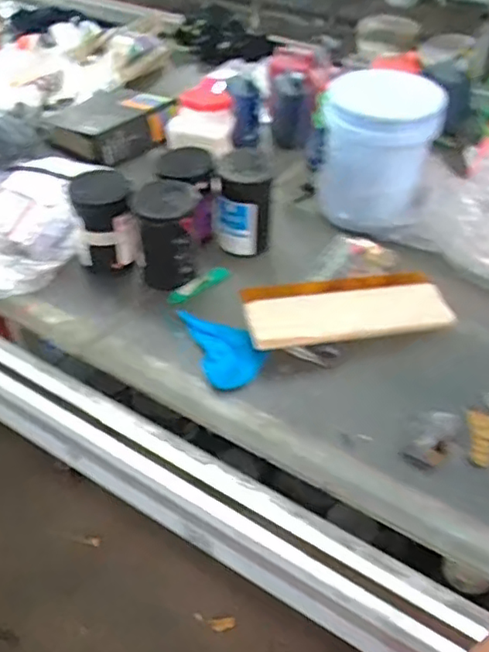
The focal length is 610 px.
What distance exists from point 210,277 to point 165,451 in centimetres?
36.0

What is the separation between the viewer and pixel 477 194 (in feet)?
3.29

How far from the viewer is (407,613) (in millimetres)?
644

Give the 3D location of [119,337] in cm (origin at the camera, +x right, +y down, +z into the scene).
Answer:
(-19.7, 1.8, 95.1)

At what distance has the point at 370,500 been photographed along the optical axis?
775mm

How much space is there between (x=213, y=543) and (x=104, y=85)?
1183 mm

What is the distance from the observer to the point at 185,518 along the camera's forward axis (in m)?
0.75

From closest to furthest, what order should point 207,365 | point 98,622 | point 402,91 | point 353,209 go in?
point 207,365, point 402,91, point 353,209, point 98,622

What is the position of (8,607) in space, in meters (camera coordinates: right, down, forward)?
(-0.543, 0.648, 1.360)

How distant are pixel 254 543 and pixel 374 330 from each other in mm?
394

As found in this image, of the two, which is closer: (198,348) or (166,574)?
(198,348)

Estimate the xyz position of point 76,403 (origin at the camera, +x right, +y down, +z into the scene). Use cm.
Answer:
(-23.2, 10.7, 83.2)

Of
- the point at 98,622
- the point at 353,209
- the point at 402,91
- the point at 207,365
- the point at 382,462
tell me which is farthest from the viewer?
the point at 98,622

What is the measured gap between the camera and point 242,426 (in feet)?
2.80

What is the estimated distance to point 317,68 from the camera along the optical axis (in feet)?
4.26

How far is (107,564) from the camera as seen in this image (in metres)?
1.46

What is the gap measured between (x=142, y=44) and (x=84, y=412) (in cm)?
117.0

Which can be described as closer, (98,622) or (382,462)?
(382,462)

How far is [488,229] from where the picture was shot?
988 mm

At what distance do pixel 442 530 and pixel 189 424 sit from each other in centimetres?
35.5

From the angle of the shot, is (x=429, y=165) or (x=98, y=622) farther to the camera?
(x=98, y=622)

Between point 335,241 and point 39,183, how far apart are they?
54.5 centimetres

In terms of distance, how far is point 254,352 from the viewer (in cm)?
91.8
